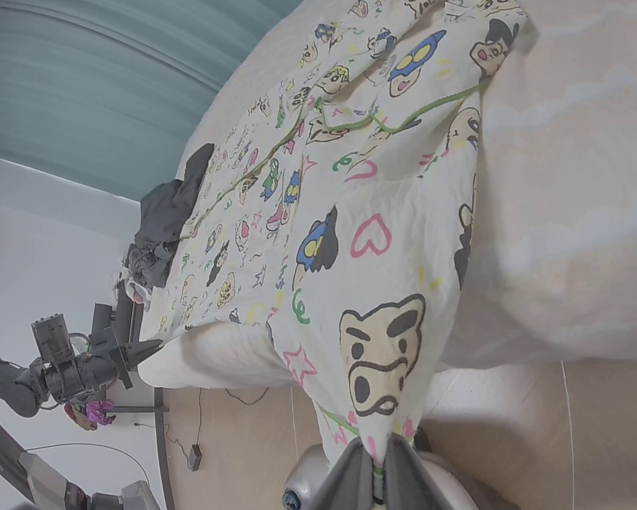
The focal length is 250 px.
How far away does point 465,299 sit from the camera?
12.5cm

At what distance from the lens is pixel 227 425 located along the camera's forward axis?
1.12m

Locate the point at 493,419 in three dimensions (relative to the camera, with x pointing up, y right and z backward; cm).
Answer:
(-32.0, 34.1, -35.8)

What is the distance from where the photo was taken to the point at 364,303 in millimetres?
96

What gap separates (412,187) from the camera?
0.11m

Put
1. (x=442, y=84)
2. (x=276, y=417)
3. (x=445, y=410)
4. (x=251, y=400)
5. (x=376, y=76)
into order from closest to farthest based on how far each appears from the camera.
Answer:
1. (x=442, y=84)
2. (x=376, y=76)
3. (x=445, y=410)
4. (x=276, y=417)
5. (x=251, y=400)

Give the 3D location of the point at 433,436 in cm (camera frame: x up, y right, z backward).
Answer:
(-39.9, 24.5, -43.1)

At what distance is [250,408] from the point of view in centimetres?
99.8

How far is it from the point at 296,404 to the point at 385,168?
0.88m

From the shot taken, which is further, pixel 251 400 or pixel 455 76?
pixel 251 400

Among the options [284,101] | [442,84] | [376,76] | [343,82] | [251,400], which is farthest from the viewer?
[251,400]

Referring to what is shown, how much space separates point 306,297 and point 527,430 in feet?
1.71

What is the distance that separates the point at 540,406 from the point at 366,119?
1.781 ft

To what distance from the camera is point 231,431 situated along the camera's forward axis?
3.562ft

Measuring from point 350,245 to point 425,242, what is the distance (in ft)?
0.11

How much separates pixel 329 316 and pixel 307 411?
80.0 centimetres

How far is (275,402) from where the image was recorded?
882 millimetres

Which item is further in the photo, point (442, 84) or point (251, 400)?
point (251, 400)

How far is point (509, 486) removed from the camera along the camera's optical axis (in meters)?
0.27

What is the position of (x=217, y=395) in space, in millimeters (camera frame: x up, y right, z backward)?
(-755, -604, -1282)

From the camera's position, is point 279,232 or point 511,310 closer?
point 511,310

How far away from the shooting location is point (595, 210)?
75mm

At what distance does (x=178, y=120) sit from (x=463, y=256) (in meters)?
2.32
